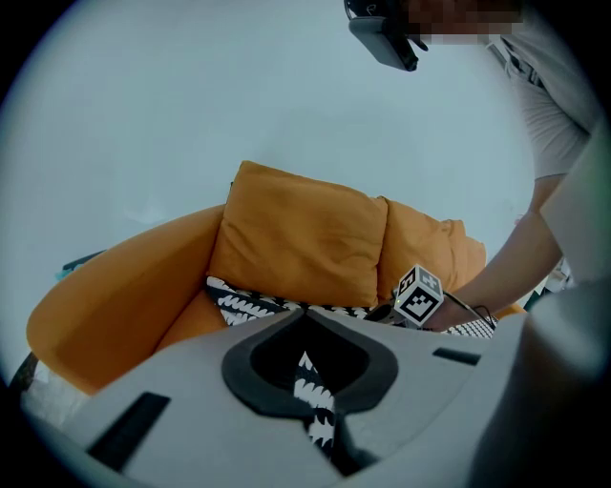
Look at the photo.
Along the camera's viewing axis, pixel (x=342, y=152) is 491 millimeters out.
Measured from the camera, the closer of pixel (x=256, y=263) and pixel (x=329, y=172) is pixel (x=256, y=263).
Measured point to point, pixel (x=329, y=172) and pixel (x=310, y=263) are 365 millimeters apart.
